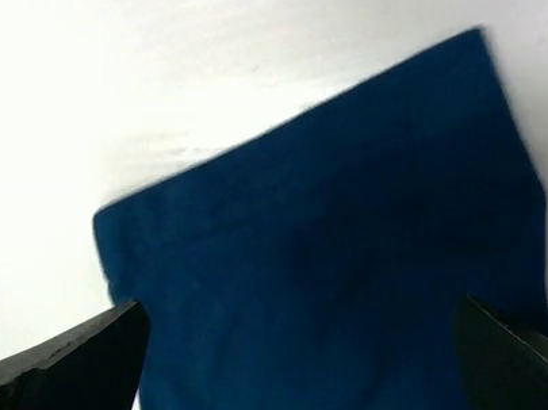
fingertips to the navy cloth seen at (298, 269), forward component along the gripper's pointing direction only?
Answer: 1.3 inches
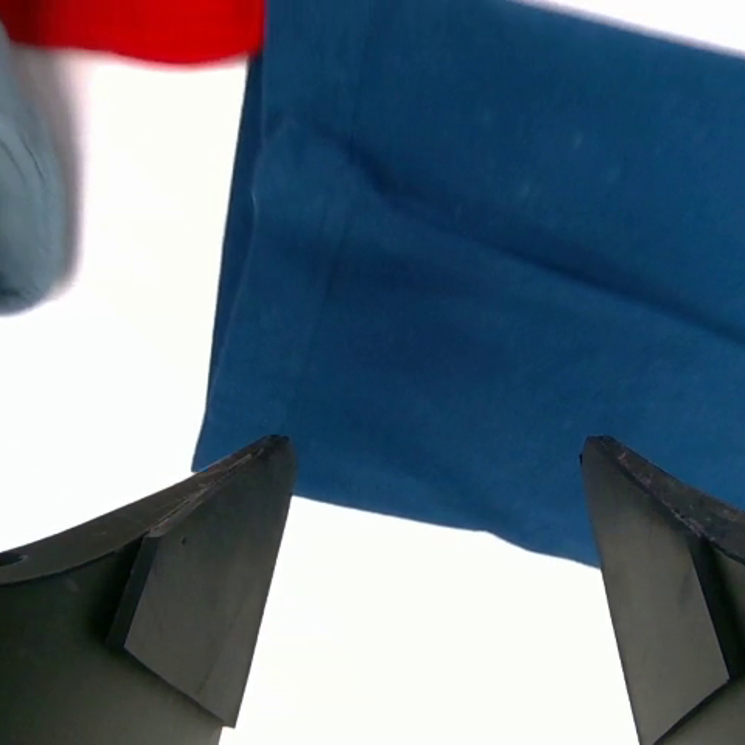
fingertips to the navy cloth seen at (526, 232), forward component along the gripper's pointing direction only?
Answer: 2.9 inches
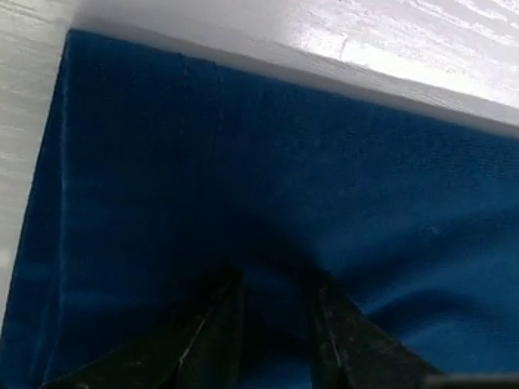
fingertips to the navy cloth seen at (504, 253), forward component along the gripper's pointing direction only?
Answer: 0.4 inches
